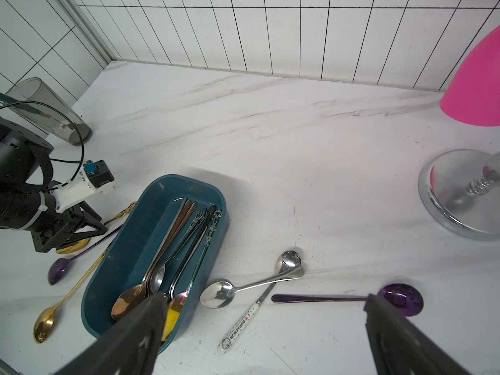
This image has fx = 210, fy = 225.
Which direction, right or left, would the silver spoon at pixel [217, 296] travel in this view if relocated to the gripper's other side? right
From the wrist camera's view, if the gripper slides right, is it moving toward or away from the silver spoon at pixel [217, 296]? away from
